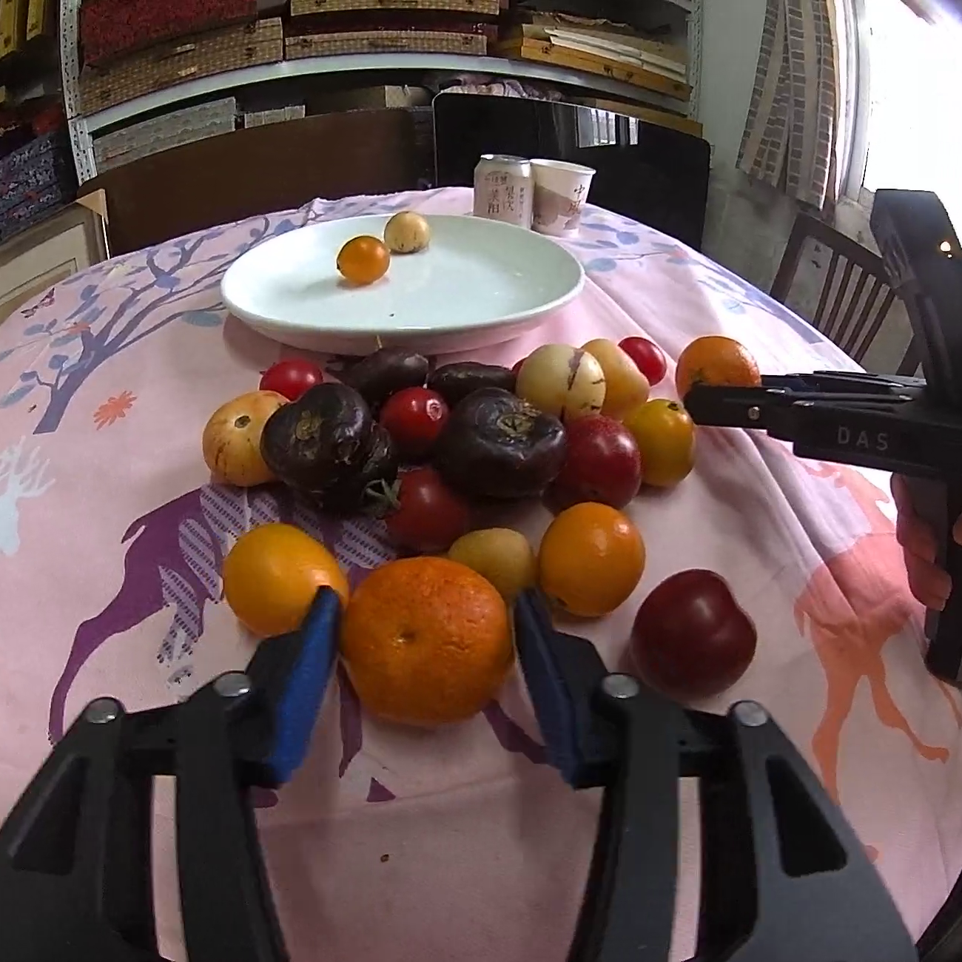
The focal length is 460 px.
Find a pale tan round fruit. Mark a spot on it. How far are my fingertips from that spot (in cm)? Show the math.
Where the fingertips would meet: at (426, 606), depth ≈ 13.1 cm
Pale tan round fruit: at (501, 556), depth ≈ 13.8 cm
Ahead = object depth - fingertip depth = 13.8 - 13.1 = 0.7 cm
Right of the fingertips ≈ 2.3 cm
Down from the fingertips ≈ -1.4 cm
Distance = √(ahead² + right² + down²) = √(0.7² + 2.3² + (-1.4)²) = 2.8 cm
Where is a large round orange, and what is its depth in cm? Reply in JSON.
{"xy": [427, 636], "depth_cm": 10.3}
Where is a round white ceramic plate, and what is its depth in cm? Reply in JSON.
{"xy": [485, 282], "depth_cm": 32.4}
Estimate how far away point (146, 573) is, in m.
0.156
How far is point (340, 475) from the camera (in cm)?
15.4
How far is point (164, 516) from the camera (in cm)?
17.6
